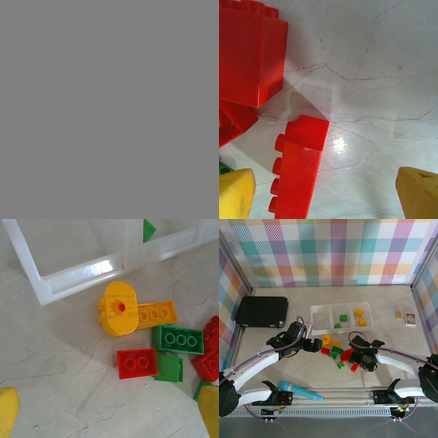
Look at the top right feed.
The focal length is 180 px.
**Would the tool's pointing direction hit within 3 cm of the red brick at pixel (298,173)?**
yes

